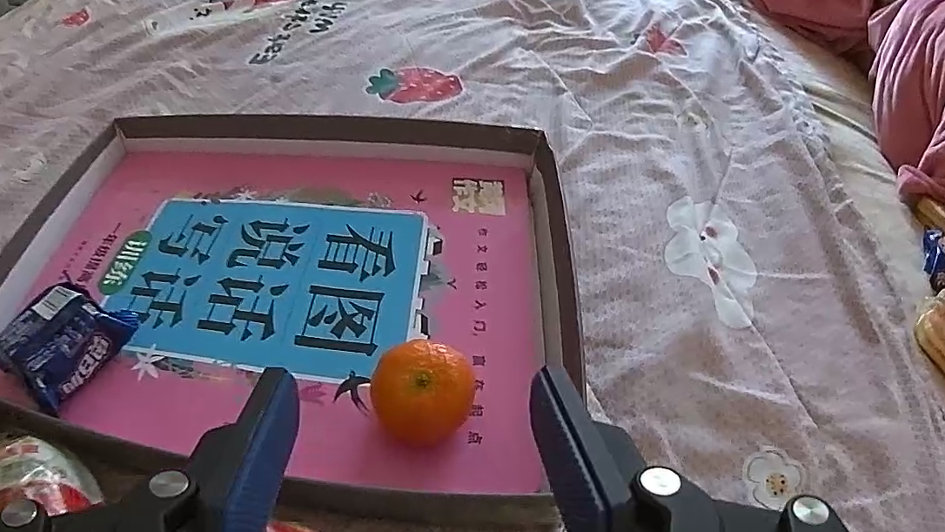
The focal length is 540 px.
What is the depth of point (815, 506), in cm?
6.1
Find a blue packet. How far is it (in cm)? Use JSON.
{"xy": [58, 340], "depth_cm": 20.2}
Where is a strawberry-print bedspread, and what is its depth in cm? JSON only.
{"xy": [745, 325], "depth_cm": 25.4}
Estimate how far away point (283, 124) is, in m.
0.337
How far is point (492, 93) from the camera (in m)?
0.419
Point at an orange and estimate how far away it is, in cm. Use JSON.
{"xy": [421, 384], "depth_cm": 18.9}
